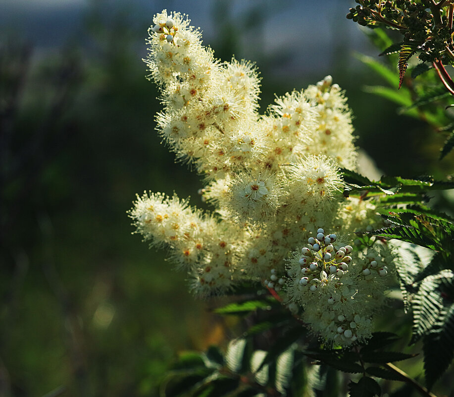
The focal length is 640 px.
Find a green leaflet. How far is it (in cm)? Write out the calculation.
Location: (426, 307)
Opposite edges: (414, 342), (433, 276)
Span in pixels = √((433 − 414)² + (342 − 276)²) = 69 px
True span ≈ 3.1 cm
Distance = focal length × true span / span in pixels = 640 × 3.1 / 69 = 28.8 cm
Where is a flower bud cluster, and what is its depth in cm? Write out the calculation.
Location: (335, 288)
Opposite edges: (311, 237), (361, 339)
Span in pixels = √((361 − 311)² + (339 − 237)²) = 114 px
True span ≈ 5.1 cm
Distance = focal length × true span / span in pixels = 640 × 5.1 / 114 = 28.6 cm
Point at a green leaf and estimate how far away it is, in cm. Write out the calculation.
Location: (405, 236)
Opposite edges: (362, 233), (437, 246)
Span in pixels = √((437 − 362)² + (246 − 233)²) = 76 px
True span ≈ 3.1 cm
Distance = focal length × true span / span in pixels = 640 × 3.1 / 76 = 26.1 cm
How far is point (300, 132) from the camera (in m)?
0.33
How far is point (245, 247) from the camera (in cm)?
33.0
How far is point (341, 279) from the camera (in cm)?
28.2
